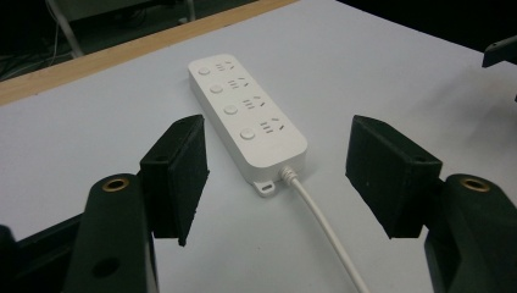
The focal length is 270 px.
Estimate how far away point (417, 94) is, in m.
0.373
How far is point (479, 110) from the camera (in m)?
0.352
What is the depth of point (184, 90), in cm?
37.1
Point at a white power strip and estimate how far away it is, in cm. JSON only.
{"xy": [265, 142], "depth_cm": 26.7}
